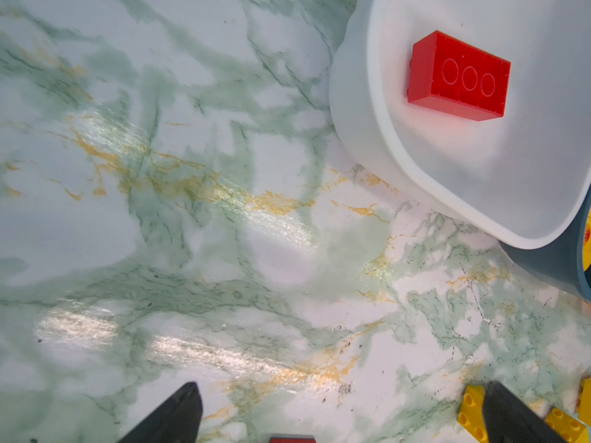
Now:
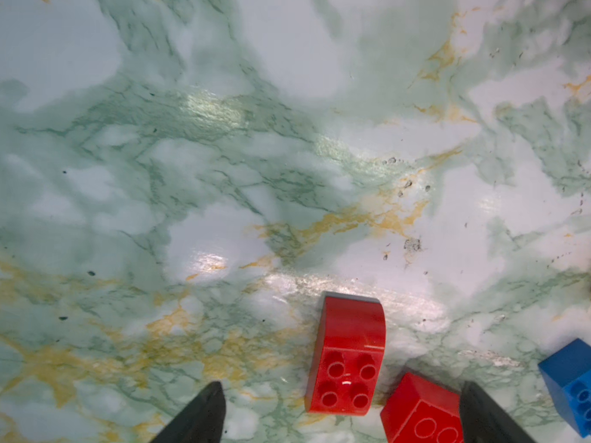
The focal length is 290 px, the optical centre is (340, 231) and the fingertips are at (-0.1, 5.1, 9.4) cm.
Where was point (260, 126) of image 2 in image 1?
[244, 303]
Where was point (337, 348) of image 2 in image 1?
out of view
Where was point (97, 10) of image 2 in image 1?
[125, 211]
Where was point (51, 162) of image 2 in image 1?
[27, 332]
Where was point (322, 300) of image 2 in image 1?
[267, 442]
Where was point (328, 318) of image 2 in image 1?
out of view
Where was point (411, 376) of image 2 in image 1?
out of view
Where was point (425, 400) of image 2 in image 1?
out of view
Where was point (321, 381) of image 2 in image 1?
out of view
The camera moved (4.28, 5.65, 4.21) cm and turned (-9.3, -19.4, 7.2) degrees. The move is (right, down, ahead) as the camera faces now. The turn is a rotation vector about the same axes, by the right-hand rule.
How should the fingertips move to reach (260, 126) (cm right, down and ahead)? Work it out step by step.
Match in image 1: (244, 303)
Lens distortion: small, but non-square pixels can throw off triangulation
Estimated depth ≈ 12.9 cm
Right of the camera ≈ -3.6 cm
Down from the camera ≈ -4.4 cm
Offset = (right, down, depth) - fingertips = (-3.6, -4.4, 12.9) - (-0.1, 5.1, 9.4) = (-3.5, -9.5, 3.5) cm
Would closing now pinch that exact spot? no
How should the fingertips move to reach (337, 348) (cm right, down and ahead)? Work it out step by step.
Match in image 1: out of view, so can't triangulate
Estimated depth ≈ 14.3 cm
Right of the camera ≈ -0.1 cm
Down from the camera ≈ 5.4 cm
Offset = (right, down, depth) - fingertips = (-0.1, 5.4, 14.3) - (-0.1, 5.1, 9.4) = (0.0, 0.3, 4.9) cm
Would closing now pinch that exact spot? no
